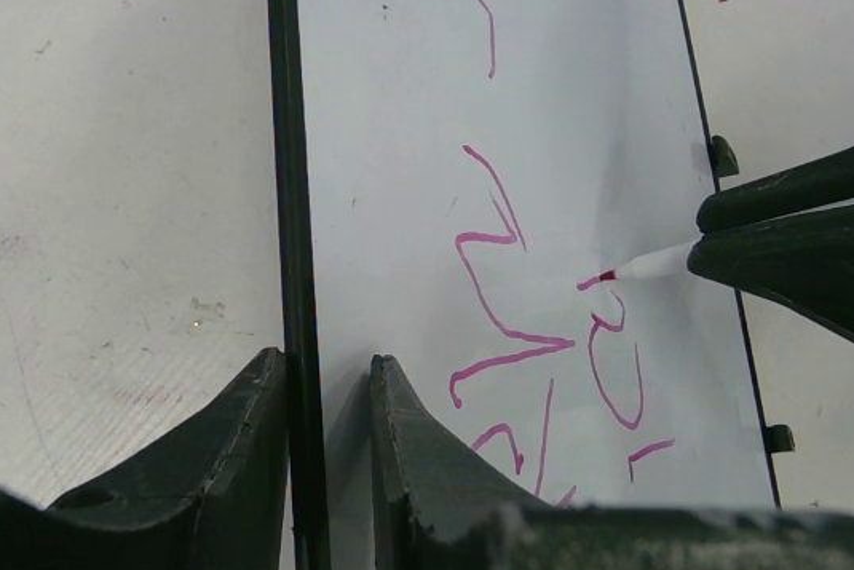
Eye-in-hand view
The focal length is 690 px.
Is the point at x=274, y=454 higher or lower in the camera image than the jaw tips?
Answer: Lower.
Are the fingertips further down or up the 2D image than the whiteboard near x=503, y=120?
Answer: Down.
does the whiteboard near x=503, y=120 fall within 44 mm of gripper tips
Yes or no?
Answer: No.
